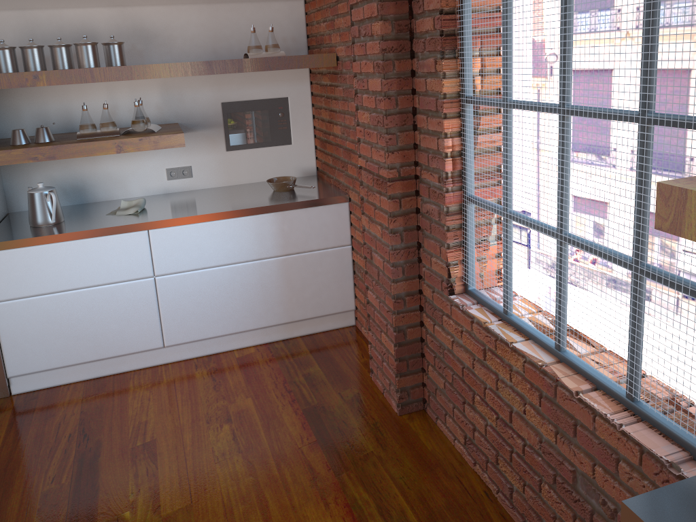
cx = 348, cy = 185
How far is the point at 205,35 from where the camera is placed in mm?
3882

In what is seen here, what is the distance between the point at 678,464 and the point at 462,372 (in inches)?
41.8

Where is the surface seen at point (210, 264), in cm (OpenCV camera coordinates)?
(-79, 45, 344)

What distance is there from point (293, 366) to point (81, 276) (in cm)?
126

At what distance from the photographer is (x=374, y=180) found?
109 inches

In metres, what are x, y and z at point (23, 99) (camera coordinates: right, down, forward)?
(-1.96, -0.52, 3.62)

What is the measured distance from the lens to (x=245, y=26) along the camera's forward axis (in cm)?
395

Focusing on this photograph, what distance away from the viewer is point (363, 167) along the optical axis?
2930 millimetres

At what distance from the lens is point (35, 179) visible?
3.73 meters

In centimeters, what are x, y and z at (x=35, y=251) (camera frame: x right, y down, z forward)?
(-164, 35, 314)

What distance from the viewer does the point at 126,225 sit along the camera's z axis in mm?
3255

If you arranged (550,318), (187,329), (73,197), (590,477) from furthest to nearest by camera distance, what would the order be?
(73,197), (187,329), (550,318), (590,477)

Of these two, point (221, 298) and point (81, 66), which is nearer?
point (81, 66)

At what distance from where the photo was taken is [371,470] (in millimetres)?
2496

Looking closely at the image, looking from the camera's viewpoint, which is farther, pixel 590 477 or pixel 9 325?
pixel 9 325

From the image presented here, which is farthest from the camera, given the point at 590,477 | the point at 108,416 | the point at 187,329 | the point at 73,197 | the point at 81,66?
the point at 73,197

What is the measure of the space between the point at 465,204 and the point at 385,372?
1.05m

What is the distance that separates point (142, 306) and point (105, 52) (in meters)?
1.45

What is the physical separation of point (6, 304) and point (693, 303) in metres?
5.28

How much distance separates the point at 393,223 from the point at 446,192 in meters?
0.35

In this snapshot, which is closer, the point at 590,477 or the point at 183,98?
the point at 590,477

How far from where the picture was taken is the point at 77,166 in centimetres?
379

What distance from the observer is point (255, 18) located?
3.96m
